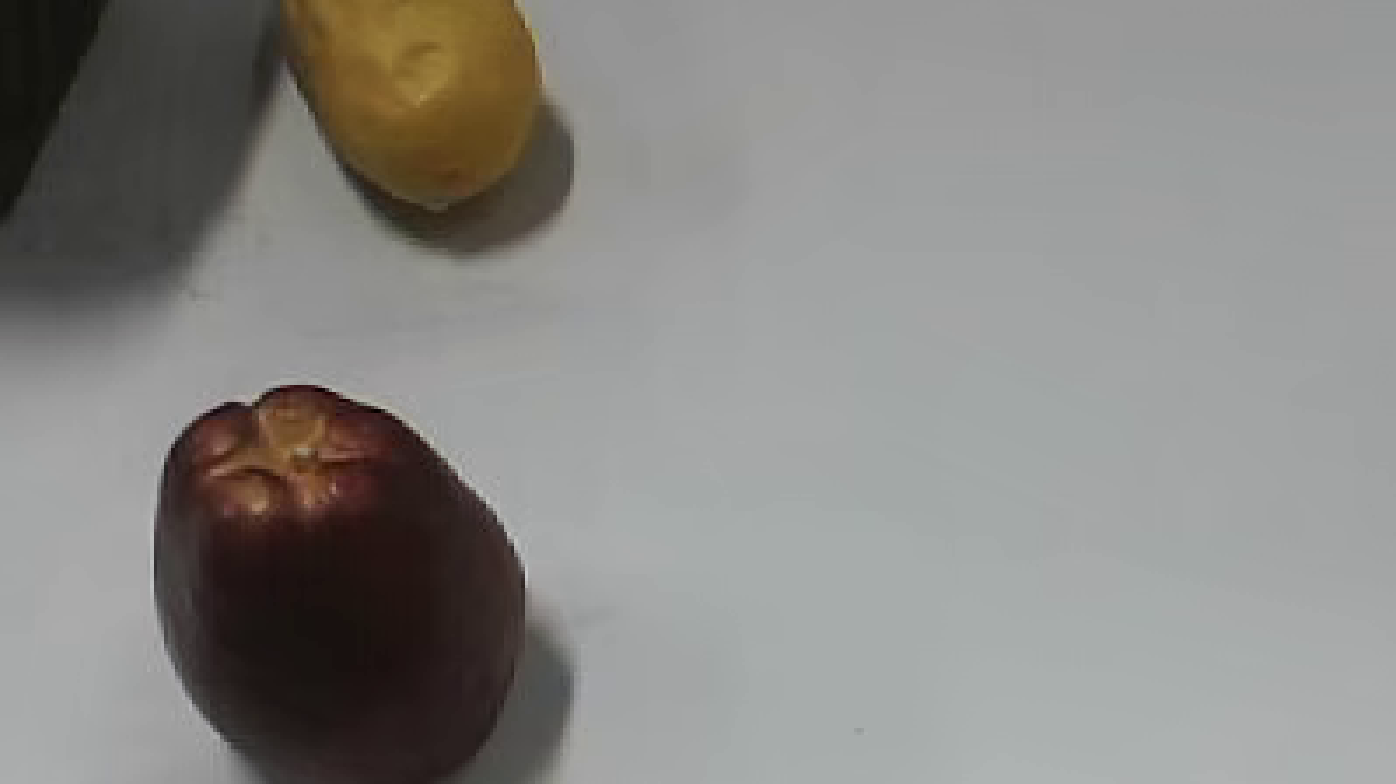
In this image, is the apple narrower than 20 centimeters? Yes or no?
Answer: yes
